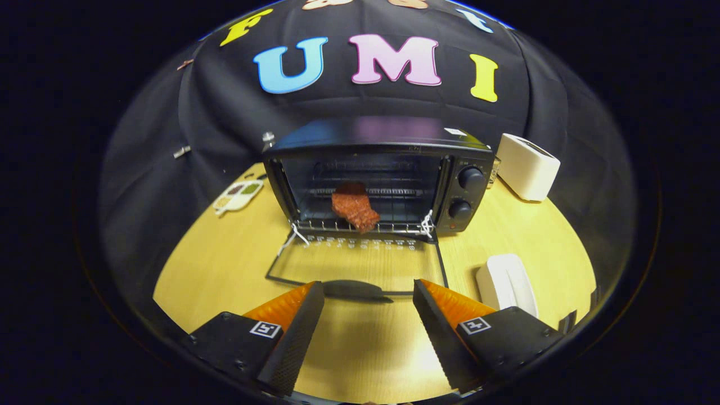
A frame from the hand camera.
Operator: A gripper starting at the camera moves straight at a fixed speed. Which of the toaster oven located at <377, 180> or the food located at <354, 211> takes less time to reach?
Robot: the food
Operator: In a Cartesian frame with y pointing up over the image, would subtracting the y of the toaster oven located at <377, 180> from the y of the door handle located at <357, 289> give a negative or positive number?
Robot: negative
